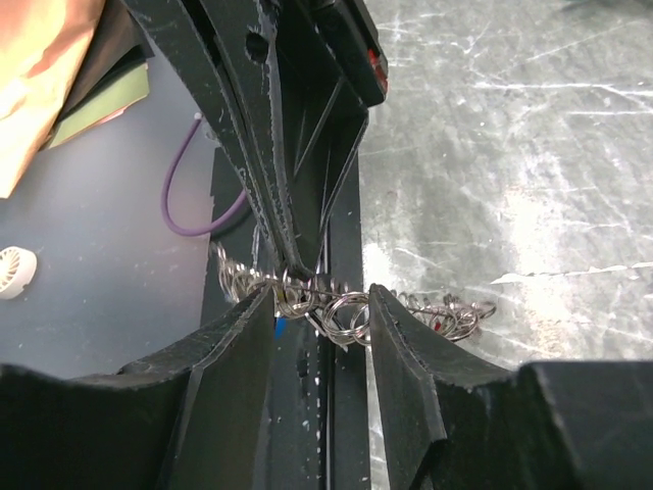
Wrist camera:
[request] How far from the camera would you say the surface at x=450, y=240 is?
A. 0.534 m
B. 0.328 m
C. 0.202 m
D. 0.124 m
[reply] B. 0.328 m
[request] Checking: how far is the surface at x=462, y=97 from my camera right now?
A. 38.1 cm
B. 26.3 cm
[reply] A. 38.1 cm
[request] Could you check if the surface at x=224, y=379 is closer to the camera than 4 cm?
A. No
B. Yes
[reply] A. No
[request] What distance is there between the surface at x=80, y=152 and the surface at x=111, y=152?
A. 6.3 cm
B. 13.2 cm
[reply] A. 6.3 cm
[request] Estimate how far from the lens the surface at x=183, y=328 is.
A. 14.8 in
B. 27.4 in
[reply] A. 14.8 in
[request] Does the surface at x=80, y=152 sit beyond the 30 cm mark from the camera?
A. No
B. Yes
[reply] B. Yes
